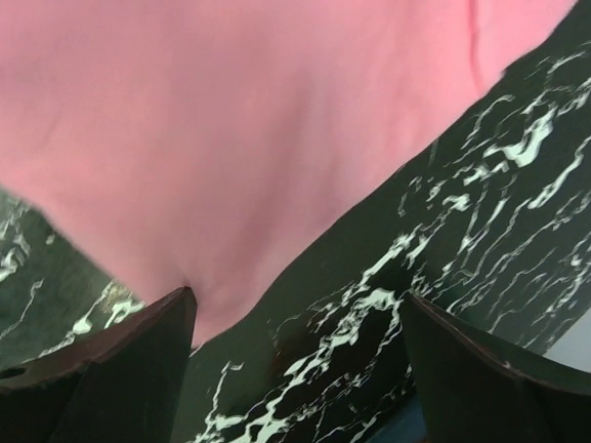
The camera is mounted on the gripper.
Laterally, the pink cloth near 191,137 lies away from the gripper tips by 3.4 centimetres left.
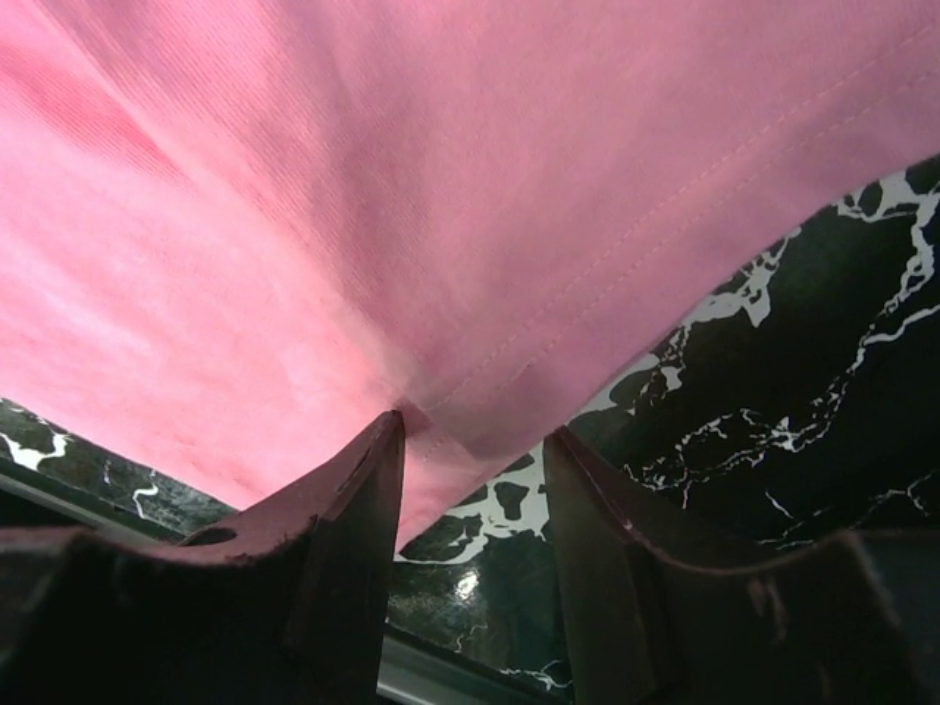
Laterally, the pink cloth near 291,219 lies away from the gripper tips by 3.2 centimetres left.
